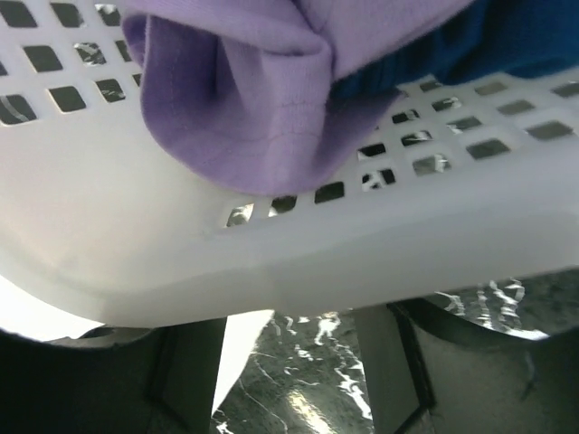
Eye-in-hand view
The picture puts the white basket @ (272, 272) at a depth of 6.8 cm.
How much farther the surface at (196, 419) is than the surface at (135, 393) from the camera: 3.7 cm.
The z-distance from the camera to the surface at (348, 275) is 6.7 cm.
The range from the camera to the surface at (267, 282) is 6.9 cm.
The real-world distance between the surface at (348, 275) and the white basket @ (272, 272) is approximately 1.4 cm.
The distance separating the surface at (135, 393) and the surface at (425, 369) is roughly 5.4 cm.
